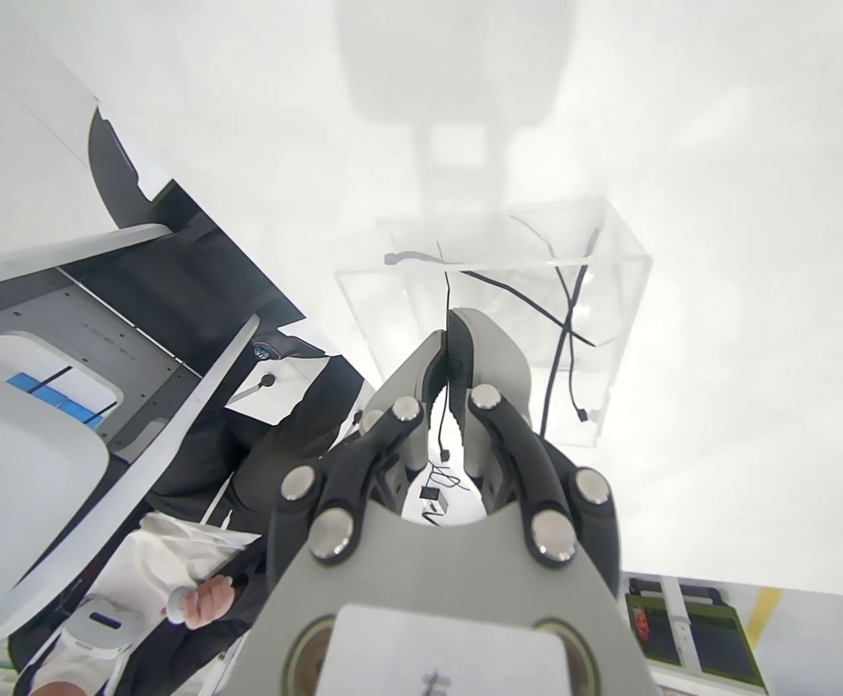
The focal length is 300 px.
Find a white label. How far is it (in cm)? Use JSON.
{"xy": [379, 651], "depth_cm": 4.3}
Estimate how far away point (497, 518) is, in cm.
6.1
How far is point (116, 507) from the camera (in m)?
0.26
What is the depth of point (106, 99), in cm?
11.7
